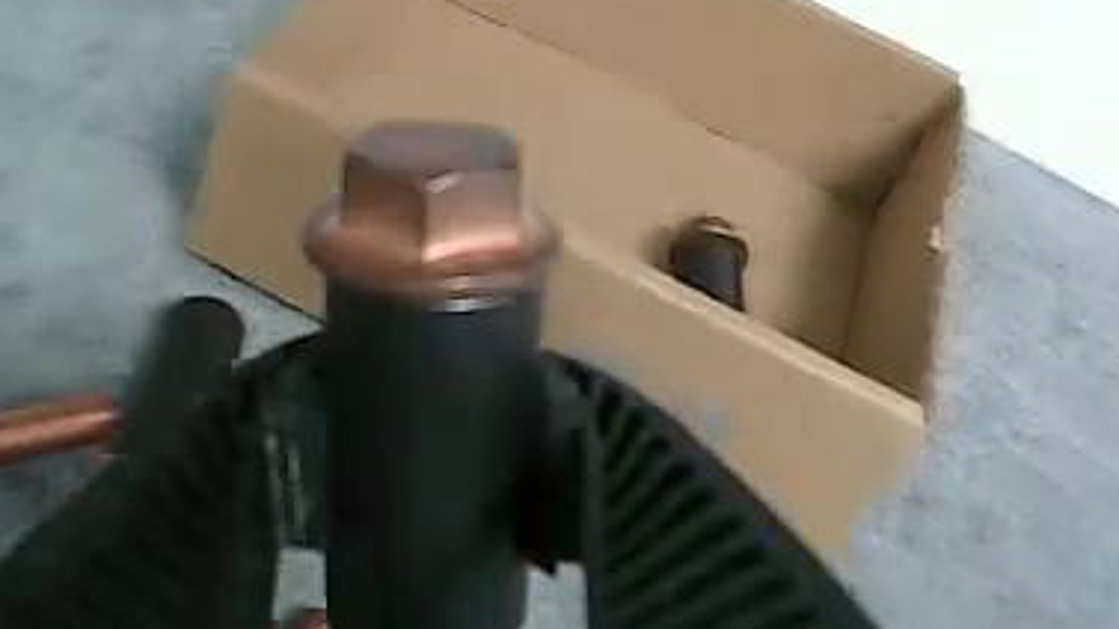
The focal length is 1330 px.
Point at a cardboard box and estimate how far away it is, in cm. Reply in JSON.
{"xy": [663, 84], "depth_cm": 39.3}
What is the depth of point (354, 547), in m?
0.109
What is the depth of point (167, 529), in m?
0.093
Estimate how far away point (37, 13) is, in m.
0.336
